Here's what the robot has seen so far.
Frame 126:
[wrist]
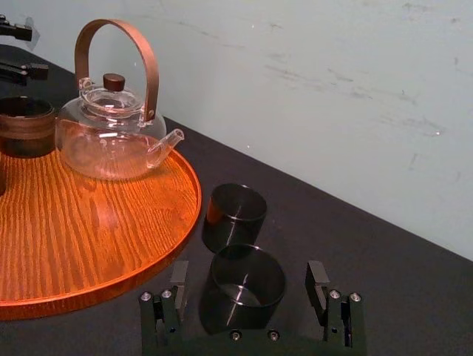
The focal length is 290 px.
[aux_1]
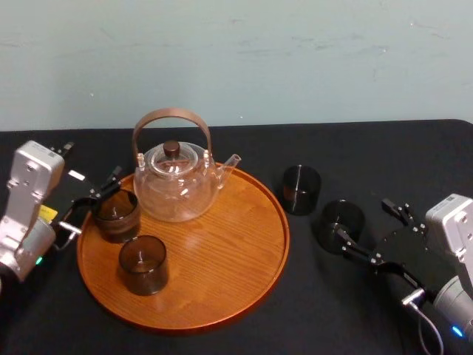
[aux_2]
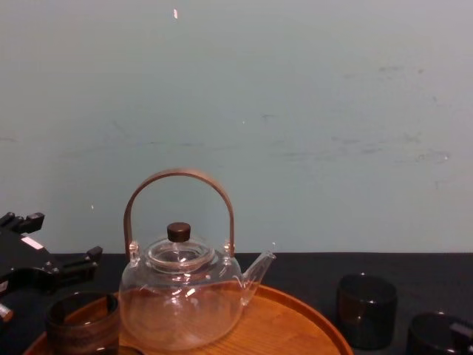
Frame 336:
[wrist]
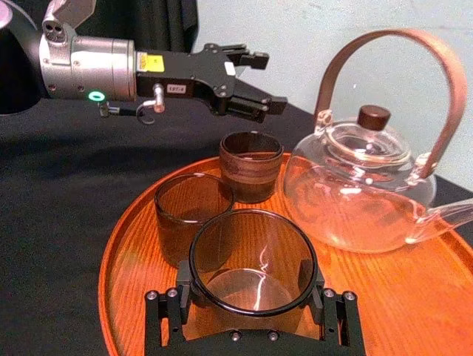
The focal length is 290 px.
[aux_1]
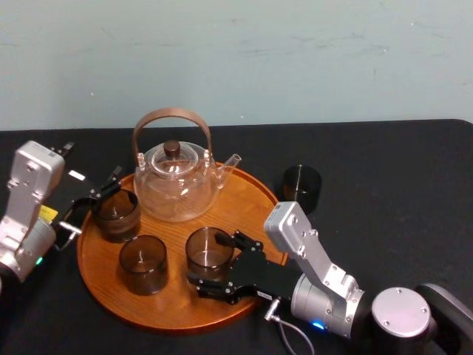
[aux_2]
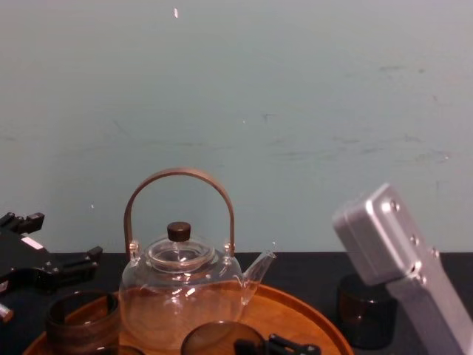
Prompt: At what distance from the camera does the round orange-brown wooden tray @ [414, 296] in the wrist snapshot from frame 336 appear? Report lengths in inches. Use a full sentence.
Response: From where the picture was taken, the round orange-brown wooden tray @ [414, 296] in the wrist snapshot from frame 336 is about 9.5 inches away.

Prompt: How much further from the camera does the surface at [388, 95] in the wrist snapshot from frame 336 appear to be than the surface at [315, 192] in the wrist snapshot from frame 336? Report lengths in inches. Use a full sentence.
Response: The surface at [388, 95] in the wrist snapshot from frame 336 is more remote from the camera than the surface at [315, 192] in the wrist snapshot from frame 336 by 7.4 inches.

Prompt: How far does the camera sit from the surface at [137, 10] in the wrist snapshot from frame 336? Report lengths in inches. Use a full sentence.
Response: In camera coordinates, the surface at [137, 10] in the wrist snapshot from frame 336 has a depth of 33.8 inches.

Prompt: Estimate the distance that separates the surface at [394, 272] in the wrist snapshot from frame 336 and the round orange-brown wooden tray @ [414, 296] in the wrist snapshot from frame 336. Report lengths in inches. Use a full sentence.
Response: Taking depth into account, the surface at [394, 272] in the wrist snapshot from frame 336 and the round orange-brown wooden tray @ [414, 296] in the wrist snapshot from frame 336 are 1.0 inches apart.

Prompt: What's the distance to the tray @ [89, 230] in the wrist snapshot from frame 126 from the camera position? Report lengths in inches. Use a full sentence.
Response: The distance between the lens and the tray @ [89, 230] in the wrist snapshot from frame 126 is 12.1 inches.

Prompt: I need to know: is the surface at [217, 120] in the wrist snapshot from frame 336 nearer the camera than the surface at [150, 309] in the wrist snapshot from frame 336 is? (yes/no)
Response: no

